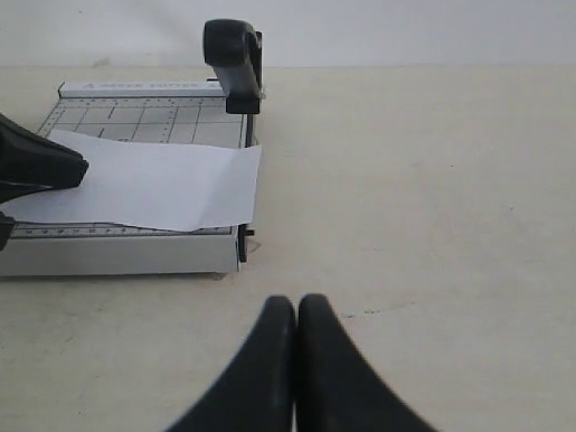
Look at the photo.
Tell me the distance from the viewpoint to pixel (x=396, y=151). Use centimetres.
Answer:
51.1 cm
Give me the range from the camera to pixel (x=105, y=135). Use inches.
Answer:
18.3 in
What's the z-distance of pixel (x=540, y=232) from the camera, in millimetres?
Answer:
422 mm
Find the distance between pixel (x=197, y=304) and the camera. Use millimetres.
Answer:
369 mm
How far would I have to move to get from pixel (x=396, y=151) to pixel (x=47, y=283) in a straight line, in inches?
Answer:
12.3 in
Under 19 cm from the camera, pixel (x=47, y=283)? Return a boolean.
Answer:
false
